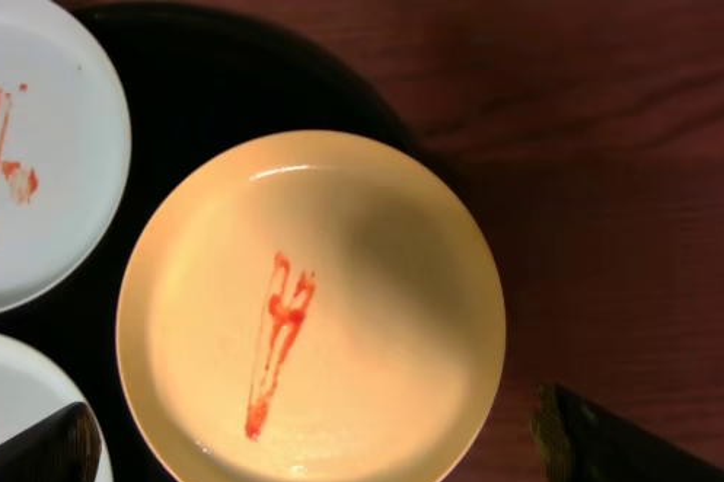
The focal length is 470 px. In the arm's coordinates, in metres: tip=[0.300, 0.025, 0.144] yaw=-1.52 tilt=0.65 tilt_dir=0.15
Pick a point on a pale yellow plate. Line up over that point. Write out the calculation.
Pale yellow plate: pixel (312, 313)
Going straight down, the gripper lands at: (325, 392)
Offset right in the picture: about -0.006 m
Offset up in the picture: about 0.038 m
Picture right, in the arm's axes = (cos(yaw), sin(yaw)) = (cos(-1.52), sin(-1.52)) = (0.051, -0.999)
Picture up, in the arm's axes = (-sin(yaw), cos(yaw)) = (0.999, 0.051)
Move = offset right * picture right + offset up * picture up = -0.006 * (0.051, -0.999) + 0.038 * (0.999, 0.051) = (0.038, 0.008) m
Goal = tip + move = (0.300, 0.025) + (0.038, 0.008) = (0.338, 0.033) m
Distance to move = sqrt(0.038^2 + 0.008^2) = 0.039 m
Already lined up (within 0.02 m)? 0.039 >= 0.02, so no
